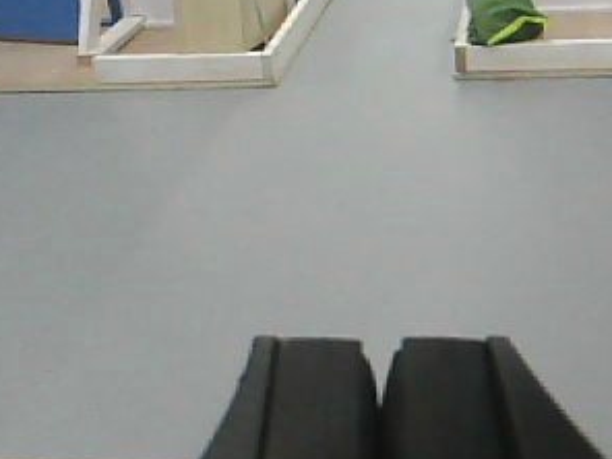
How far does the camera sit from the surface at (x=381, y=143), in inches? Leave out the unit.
96.0
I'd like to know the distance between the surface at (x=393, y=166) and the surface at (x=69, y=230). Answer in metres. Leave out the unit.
0.719
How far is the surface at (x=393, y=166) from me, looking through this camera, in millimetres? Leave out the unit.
2321
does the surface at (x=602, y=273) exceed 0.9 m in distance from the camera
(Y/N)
Y
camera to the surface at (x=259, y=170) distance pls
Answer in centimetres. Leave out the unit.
238.0
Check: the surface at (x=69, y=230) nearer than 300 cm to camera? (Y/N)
Y
